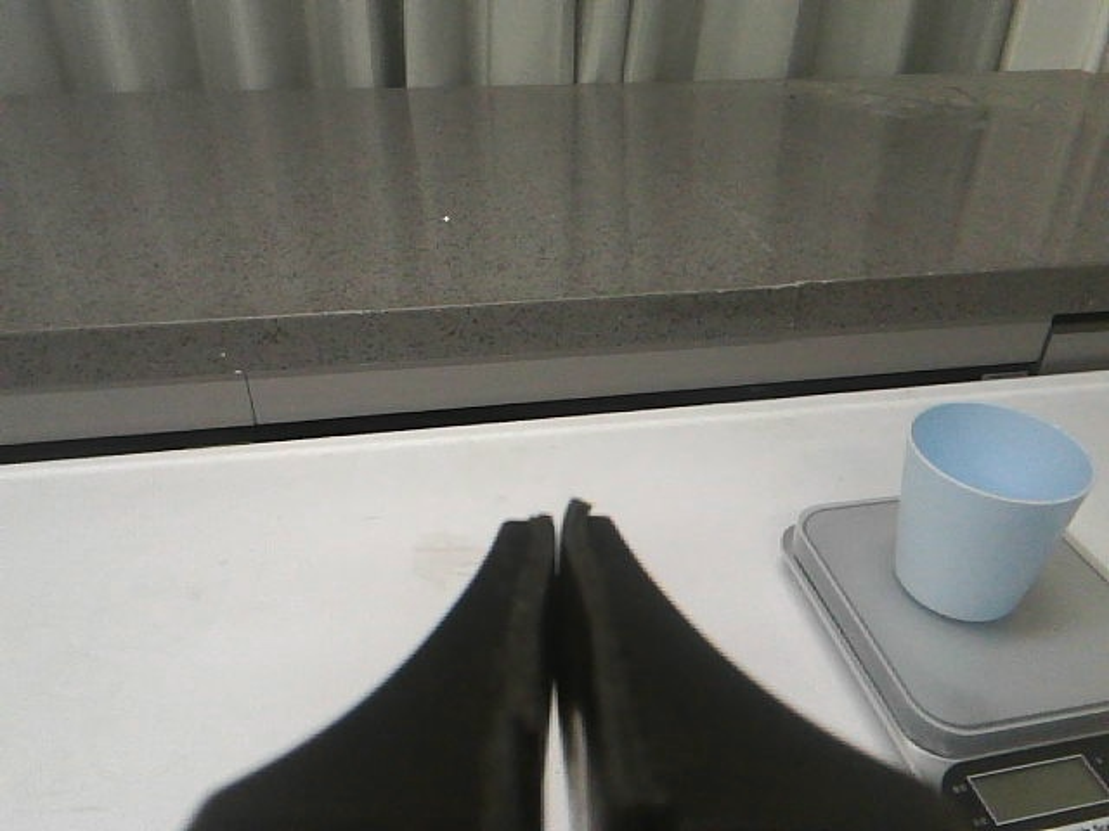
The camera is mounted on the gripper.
how long is the cup actually, not in the image
In inches, please. No need to be exact. about 4 in
